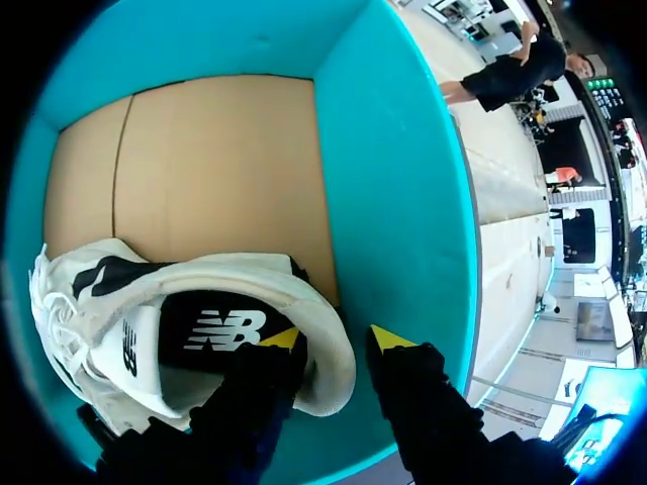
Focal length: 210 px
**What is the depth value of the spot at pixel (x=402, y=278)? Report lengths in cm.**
It's 12.4cm away.

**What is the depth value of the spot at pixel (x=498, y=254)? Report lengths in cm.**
It's 202.0cm away.

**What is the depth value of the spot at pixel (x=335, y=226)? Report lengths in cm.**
It's 19.0cm away.

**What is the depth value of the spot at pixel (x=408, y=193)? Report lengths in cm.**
It's 11.0cm away.

